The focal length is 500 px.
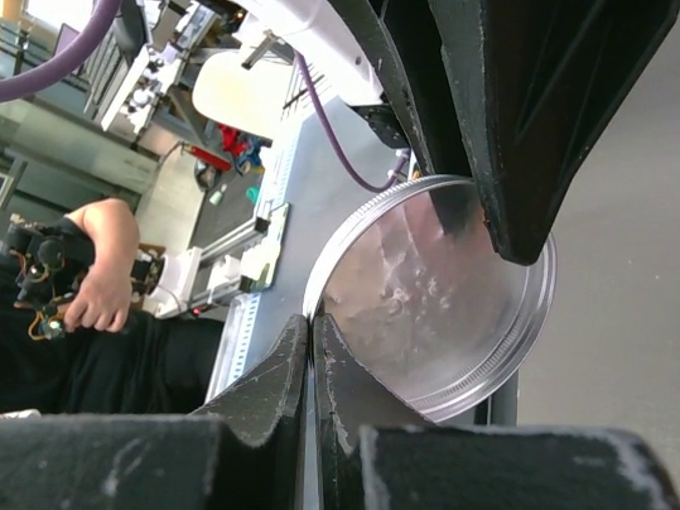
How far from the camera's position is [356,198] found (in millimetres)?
721

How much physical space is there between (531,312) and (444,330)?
0.031 metres

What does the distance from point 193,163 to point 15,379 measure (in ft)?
13.114

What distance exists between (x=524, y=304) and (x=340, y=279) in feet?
0.221

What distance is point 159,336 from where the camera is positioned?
3.594ft

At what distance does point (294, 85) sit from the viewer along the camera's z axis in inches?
44.43

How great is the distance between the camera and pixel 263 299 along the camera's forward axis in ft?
2.771

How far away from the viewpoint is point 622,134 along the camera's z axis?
16.14 inches

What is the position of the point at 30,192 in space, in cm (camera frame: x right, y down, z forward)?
(-293.2, -59.4, 456.9)

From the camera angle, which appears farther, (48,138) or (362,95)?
(48,138)

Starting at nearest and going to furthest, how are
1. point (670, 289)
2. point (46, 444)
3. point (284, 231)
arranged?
point (46, 444) → point (670, 289) → point (284, 231)

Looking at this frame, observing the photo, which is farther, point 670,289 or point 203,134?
point 203,134

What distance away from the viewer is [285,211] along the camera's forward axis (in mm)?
890

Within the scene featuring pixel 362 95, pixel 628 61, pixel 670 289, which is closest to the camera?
pixel 628 61

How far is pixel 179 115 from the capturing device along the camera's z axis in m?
3.268

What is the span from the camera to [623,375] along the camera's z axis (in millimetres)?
342

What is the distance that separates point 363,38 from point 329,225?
61.5 cm

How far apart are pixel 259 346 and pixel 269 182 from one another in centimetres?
39.1

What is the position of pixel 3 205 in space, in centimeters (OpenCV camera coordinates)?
(-314.5, -46.7, 448.2)

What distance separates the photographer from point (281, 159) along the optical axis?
102.9 centimetres

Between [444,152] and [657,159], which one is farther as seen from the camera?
[657,159]

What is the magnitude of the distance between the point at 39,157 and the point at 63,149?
0.229 metres

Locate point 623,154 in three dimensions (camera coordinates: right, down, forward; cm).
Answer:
(22.9, -8.1, 40.2)
